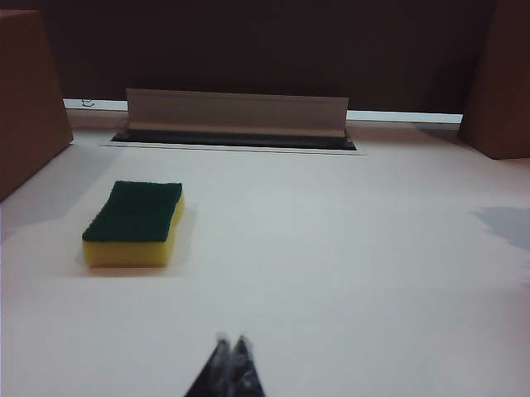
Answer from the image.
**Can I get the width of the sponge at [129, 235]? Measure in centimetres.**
7.2 cm

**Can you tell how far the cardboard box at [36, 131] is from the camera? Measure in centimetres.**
46.1 cm

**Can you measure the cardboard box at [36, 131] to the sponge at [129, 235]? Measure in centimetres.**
24.3 cm

